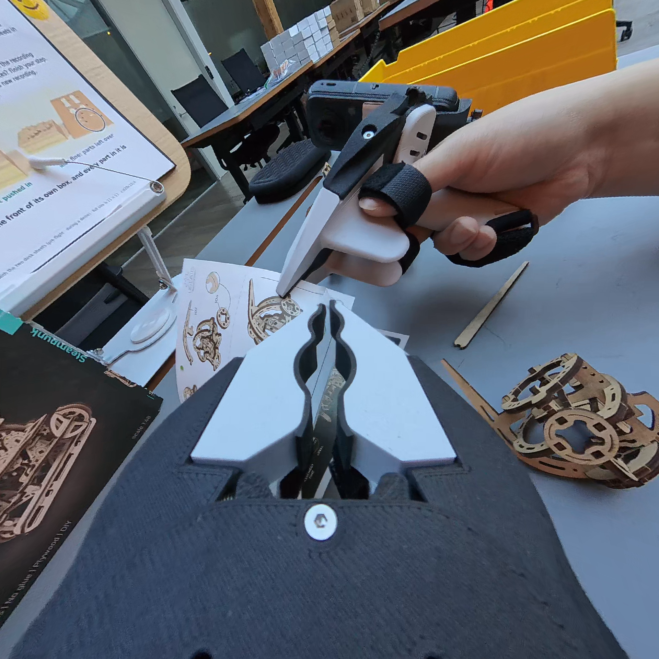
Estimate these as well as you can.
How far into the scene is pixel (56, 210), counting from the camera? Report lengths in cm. Roughly 24.8 cm from the viewpoint.
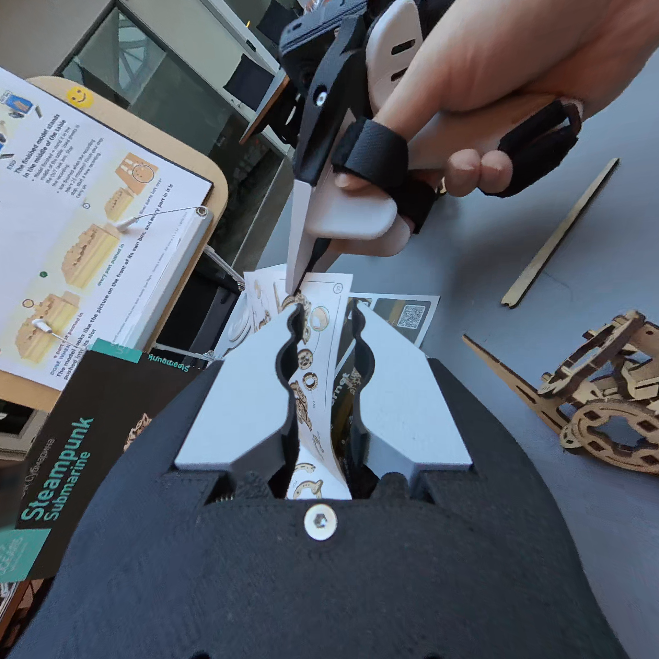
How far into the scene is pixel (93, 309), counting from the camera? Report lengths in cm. Roughly 30.3 cm from the viewpoint.
